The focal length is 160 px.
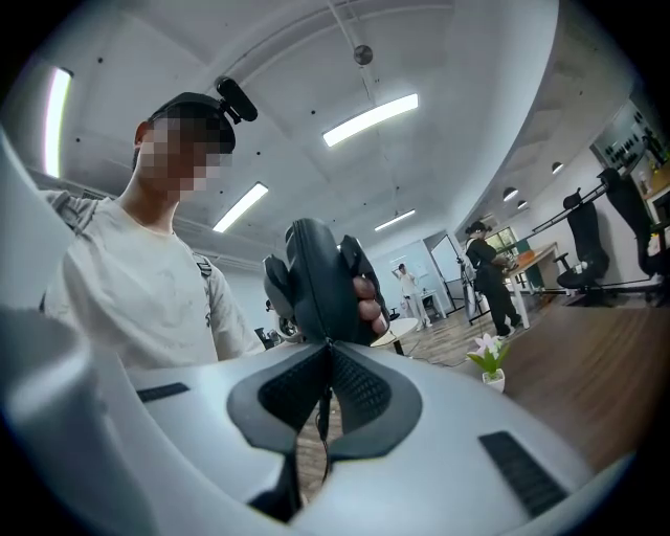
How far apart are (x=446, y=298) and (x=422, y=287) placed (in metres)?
0.799

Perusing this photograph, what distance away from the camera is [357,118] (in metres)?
1.314

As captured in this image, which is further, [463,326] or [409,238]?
[409,238]

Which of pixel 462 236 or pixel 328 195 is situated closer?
pixel 328 195

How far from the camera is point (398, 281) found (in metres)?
4.746

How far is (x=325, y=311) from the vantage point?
10.0 centimetres

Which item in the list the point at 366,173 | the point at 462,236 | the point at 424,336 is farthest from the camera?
the point at 462,236

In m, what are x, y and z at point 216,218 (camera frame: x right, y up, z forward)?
(-2.642, 1.018, 3.035)

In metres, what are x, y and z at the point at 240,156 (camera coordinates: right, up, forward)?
(-1.473, 1.702, 2.020)

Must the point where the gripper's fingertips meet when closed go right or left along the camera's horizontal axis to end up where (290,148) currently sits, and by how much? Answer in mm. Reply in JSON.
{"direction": "left", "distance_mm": 686}

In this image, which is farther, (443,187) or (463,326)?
(443,187)

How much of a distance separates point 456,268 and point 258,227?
4716 mm

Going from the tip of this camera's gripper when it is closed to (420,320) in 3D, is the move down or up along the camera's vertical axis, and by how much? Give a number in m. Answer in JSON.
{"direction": "down", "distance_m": 1.355}

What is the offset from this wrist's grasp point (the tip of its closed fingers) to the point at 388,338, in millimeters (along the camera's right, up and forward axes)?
(479, -583, 1102)

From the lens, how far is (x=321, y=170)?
9.370 feet

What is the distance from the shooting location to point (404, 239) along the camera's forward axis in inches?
190.15

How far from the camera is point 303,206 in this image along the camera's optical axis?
3749 mm

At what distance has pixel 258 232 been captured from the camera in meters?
4.123

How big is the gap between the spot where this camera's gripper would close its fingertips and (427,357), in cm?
264.6

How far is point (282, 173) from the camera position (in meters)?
2.642

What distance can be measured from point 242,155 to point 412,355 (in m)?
4.219

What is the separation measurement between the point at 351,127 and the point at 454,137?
2.521 m

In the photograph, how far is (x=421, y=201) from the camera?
4.840 m

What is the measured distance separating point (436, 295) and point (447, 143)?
11.796 feet

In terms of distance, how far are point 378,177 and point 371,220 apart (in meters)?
1.973

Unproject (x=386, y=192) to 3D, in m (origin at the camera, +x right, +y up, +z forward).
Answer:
(1.517, 1.990, 4.071)

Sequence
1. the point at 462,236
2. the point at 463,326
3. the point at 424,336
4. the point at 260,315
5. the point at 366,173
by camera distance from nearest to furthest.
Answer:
the point at 463,326, the point at 424,336, the point at 366,173, the point at 260,315, the point at 462,236
